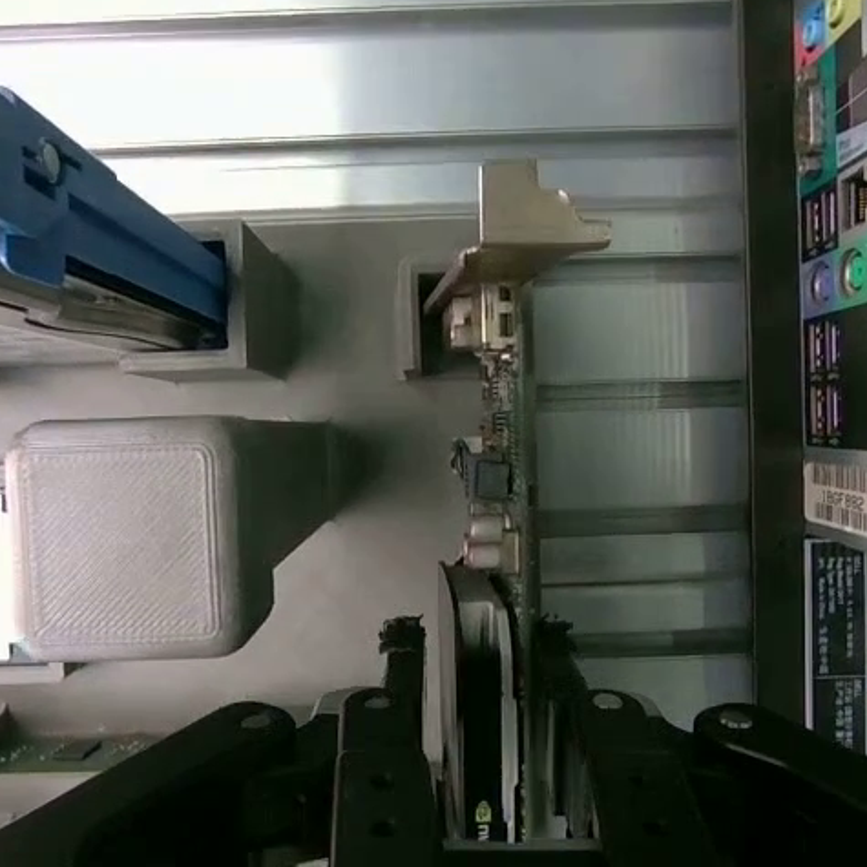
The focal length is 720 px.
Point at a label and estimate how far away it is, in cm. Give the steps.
Location: (842, 493)
Edge pixels: (842, 530), (846, 466)
Span in pixels = √((846 − 842)² + (530 − 466)²) = 64 px
Actual span ≈ 1.7 cm
Distance from the camera = focal length × actual span ÷ span in pixels = 720 × 1.7 ÷ 64 = 19.1 cm
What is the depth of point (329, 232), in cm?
22.4
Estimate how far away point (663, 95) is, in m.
0.22
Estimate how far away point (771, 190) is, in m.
0.21
